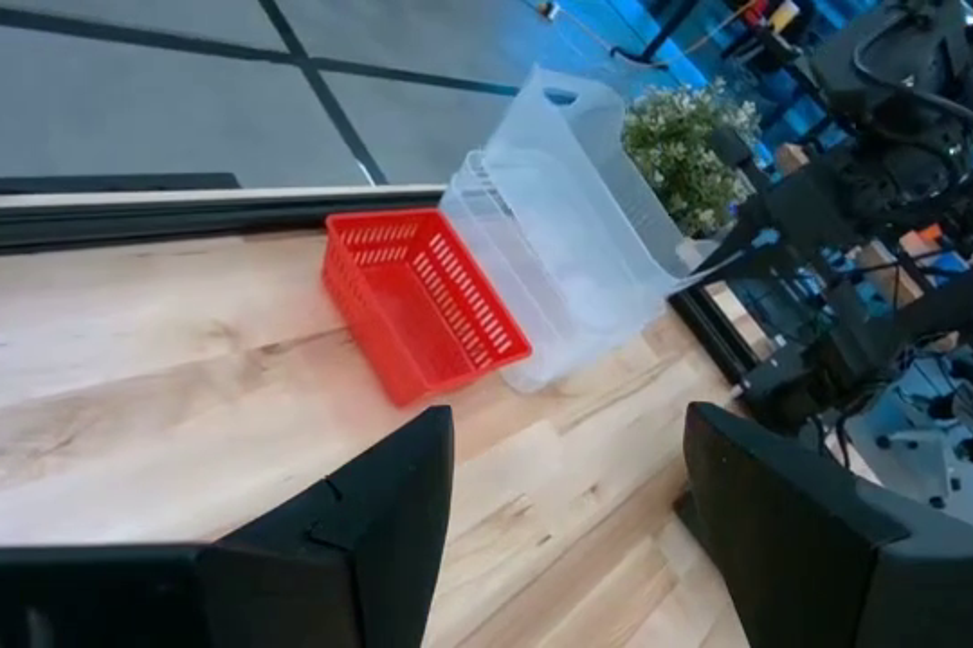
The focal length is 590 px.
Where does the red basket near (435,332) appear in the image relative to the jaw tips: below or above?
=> Above.
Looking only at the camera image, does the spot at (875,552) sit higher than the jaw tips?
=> No.
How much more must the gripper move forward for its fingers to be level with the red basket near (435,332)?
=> 14.6 in.
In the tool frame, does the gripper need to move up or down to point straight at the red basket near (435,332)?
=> Down.
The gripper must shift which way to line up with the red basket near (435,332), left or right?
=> Left.
